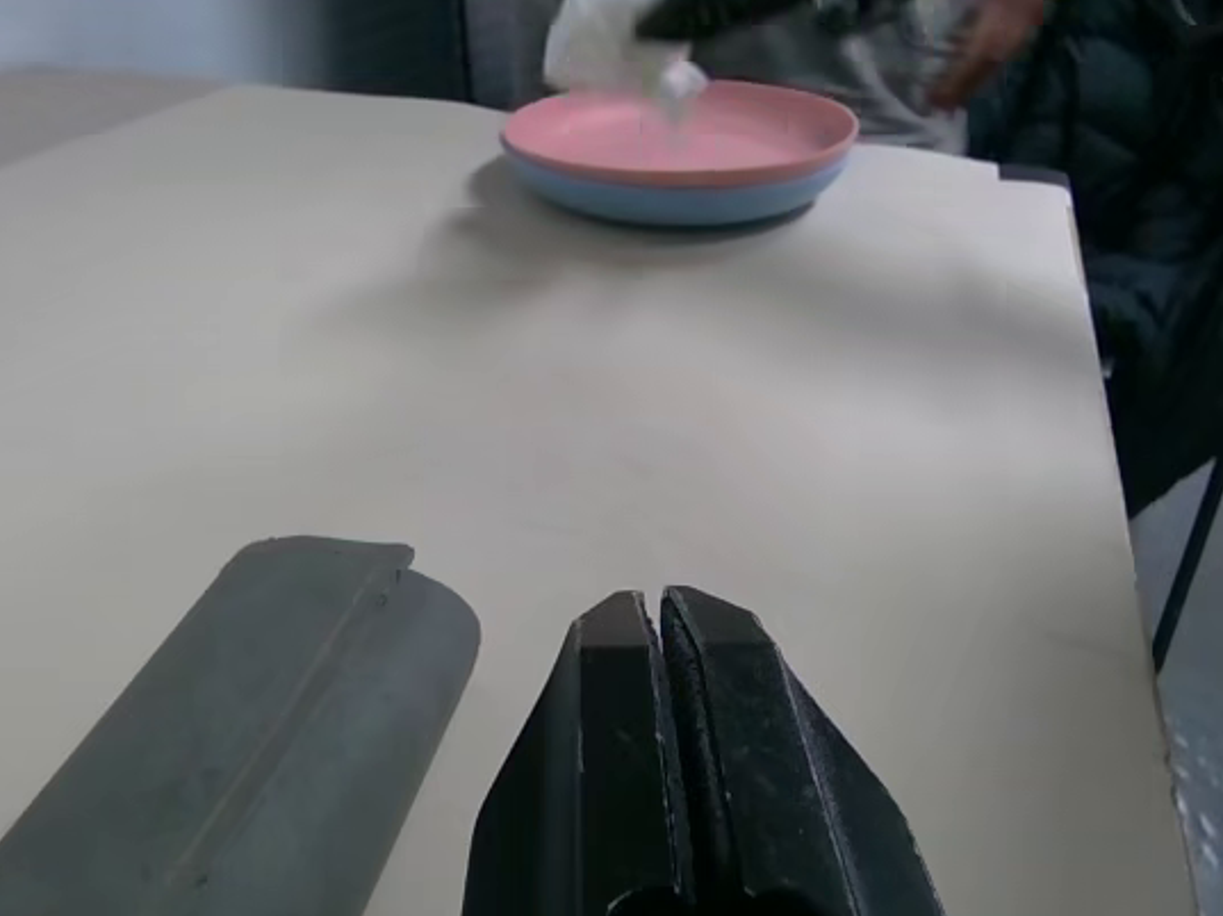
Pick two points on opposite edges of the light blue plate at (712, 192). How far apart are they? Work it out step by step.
Actual size ≈ 14.4 cm
Edge pixels: (528, 187), (817, 195)
Apparent size = sqrt((817 - 528)^2 + (195 - 187)^2) = 289 px
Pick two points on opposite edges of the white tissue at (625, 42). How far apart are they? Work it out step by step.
Actual size ≈ 6.0 cm
Edge pixels: (552, 27), (685, 55)
Apparent size = sqrt((685 - 552)^2 + (55 - 27)^2) = 136 px
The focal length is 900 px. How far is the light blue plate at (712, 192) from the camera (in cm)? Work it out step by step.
Distance from the camera = focal length * actual size / apparent size = 900 * 14.4 / 289 = 44.8 cm
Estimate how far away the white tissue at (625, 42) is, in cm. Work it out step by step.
Distance from the camera = focal length * actual size / apparent size = 900 * 6.0 / 136 = 39.7 cm
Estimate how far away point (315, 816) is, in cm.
14.8
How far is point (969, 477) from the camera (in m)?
0.28
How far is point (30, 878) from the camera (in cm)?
13.1
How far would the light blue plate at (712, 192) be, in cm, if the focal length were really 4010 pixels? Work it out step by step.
Distance from the camera = focal length * actual size / apparent size = 4010 * 14.4 / 289 = 199.8 cm
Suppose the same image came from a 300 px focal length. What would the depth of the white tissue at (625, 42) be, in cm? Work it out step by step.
Distance from the camera = focal length * actual size / apparent size = 300 * 6.0 / 136 = 13.2 cm
